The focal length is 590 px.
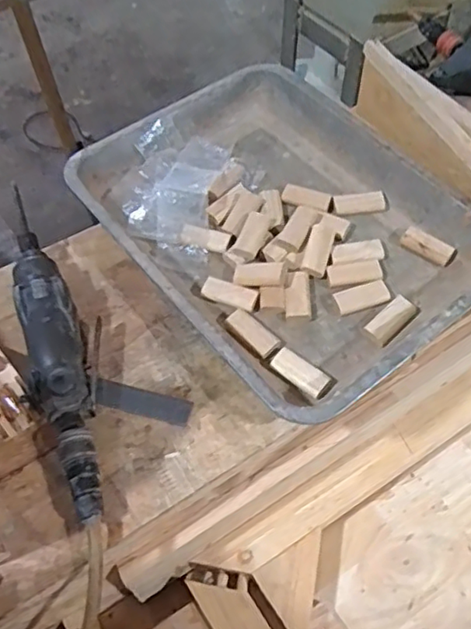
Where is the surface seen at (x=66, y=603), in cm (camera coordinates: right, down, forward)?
(-14.2, 24.3, 48.6)

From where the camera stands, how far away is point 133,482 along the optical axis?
0.47m

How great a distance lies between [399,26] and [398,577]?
882mm

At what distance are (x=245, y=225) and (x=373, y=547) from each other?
351 millimetres

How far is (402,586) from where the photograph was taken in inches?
22.04

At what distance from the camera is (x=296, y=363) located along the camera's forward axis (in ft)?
1.71

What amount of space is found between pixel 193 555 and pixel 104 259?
30.4cm

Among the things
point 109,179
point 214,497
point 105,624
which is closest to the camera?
point 214,497

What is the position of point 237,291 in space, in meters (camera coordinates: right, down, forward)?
(0.002, -0.021, 0.566)

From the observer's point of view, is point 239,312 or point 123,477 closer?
point 123,477

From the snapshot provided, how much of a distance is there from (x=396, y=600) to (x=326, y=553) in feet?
0.26

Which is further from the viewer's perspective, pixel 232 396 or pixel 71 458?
pixel 232 396

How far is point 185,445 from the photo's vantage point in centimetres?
48.8

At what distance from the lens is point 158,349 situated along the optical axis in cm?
54.5

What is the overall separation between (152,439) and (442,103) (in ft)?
1.36

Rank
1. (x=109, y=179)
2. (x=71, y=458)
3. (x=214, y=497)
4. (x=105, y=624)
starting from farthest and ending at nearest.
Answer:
(x=109, y=179) > (x=105, y=624) > (x=214, y=497) > (x=71, y=458)

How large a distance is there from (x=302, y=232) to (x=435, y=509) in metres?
0.32

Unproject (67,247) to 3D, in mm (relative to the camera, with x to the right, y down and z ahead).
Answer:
(-171, -67, 609)

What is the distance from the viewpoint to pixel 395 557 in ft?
1.89

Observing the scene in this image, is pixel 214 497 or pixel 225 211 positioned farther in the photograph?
pixel 225 211

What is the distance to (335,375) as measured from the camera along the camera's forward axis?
0.52 meters

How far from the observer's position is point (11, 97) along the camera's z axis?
7.420 feet

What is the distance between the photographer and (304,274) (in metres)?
0.57
